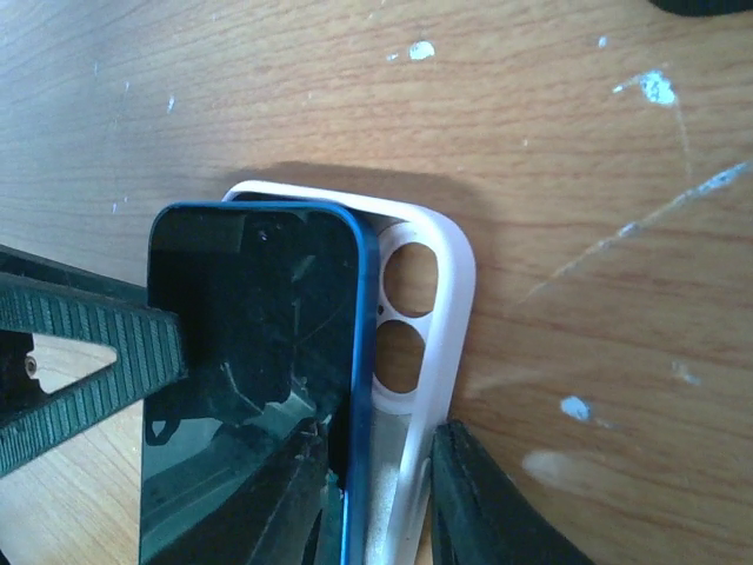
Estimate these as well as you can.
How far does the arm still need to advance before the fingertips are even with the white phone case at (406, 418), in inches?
About 0.3 inches.
